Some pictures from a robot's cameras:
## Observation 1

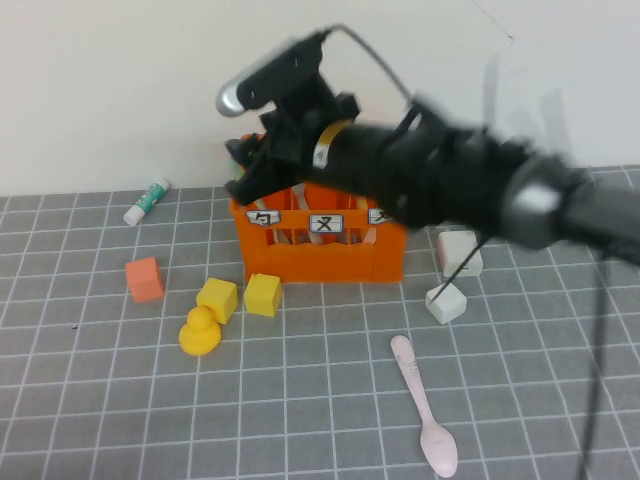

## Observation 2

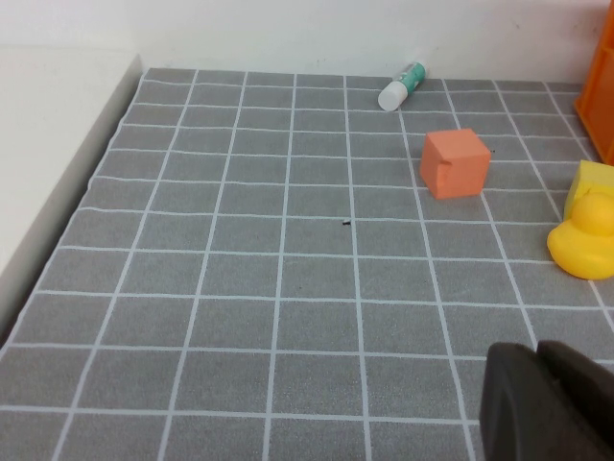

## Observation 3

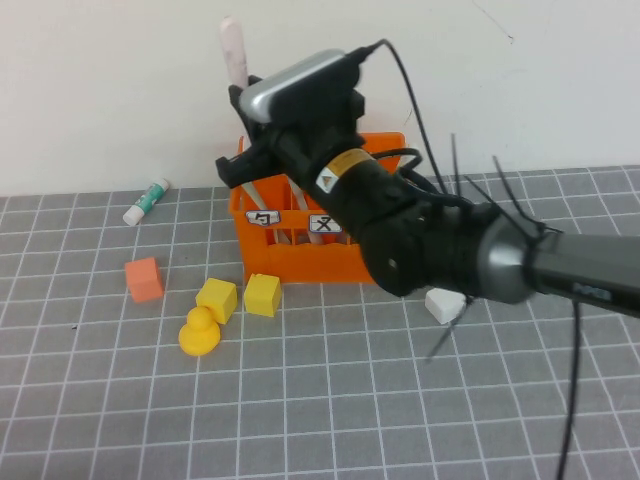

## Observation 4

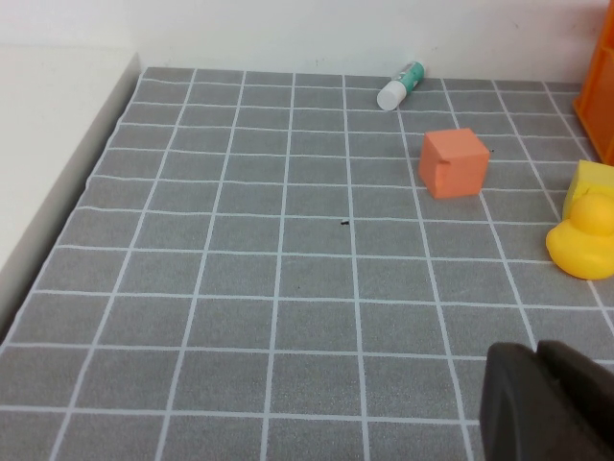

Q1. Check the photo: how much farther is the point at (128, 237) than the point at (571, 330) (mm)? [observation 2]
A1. roughly 63 millimeters

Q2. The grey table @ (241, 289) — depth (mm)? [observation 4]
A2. roughly 371 millimeters

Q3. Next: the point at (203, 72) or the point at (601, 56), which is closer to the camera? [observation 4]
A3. the point at (601, 56)

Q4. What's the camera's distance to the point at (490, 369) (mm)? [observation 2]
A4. roughly 109 millimeters

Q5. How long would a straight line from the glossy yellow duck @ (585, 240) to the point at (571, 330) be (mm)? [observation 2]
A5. roughly 66 millimeters

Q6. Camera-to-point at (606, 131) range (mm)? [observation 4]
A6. roughly 489 millimeters

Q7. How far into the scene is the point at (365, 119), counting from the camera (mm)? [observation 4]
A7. roughly 544 millimeters

